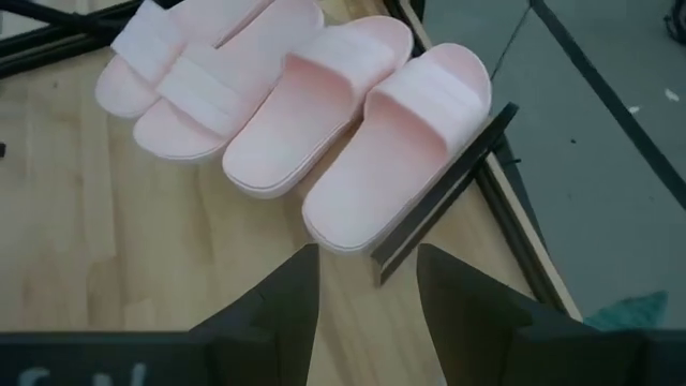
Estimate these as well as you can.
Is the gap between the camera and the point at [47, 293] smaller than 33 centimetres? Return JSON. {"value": false}
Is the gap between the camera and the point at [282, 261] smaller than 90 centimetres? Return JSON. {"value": true}
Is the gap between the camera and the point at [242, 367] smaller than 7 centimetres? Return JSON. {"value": true}
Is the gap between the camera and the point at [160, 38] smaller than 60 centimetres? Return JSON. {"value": true}
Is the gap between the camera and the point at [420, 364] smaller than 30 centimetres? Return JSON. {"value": false}
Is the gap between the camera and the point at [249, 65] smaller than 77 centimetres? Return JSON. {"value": true}
